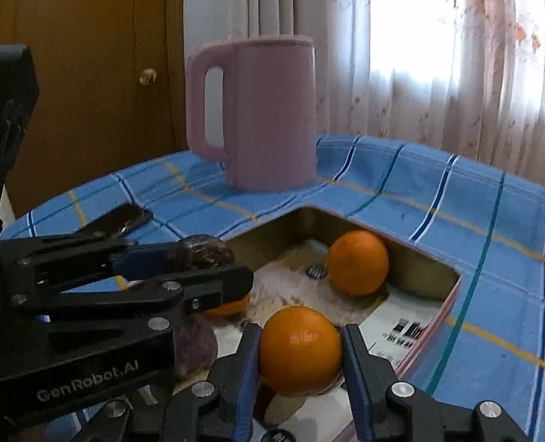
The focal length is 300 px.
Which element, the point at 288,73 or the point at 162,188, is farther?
the point at 162,188

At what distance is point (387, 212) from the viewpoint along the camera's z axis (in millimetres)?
338

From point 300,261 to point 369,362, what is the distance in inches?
6.89

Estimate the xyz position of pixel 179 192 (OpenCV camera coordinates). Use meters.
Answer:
(-0.134, -0.043, 0.415)

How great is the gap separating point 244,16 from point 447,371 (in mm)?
985

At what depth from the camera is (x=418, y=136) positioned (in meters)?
1.102

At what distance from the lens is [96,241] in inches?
5.75

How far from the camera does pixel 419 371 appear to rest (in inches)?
5.92

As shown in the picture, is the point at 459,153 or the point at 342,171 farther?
the point at 459,153

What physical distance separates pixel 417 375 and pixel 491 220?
0.784ft

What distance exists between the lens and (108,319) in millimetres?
86

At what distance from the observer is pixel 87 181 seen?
0.905m

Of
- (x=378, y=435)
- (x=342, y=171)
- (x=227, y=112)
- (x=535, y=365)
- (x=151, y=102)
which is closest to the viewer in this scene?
(x=378, y=435)

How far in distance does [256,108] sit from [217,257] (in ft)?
0.907

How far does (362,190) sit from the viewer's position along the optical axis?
0.392 meters

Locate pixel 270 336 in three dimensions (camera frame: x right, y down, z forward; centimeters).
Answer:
(-0.1, 4.2, 10.2)

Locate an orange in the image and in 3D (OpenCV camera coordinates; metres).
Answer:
(300, 351), at (0.009, 0.044, 0.095)

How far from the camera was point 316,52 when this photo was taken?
891 mm
